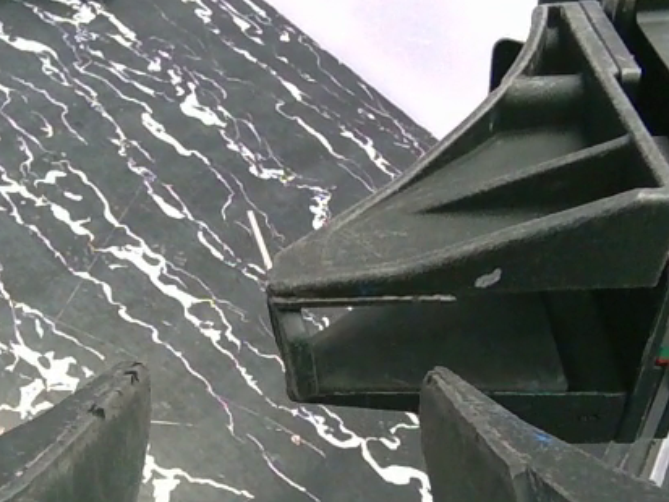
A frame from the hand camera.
Query: What's the depth to point column 277, row 327? Give it in cm. Digits only.
Result: 15.5
Query: What's the distance from my viewpoint to point column 499, row 198? Give it in cm. Digits only.
Result: 15.7
Query: Point column 120, row 110: less than 20 cm from camera?
Result: Nope.
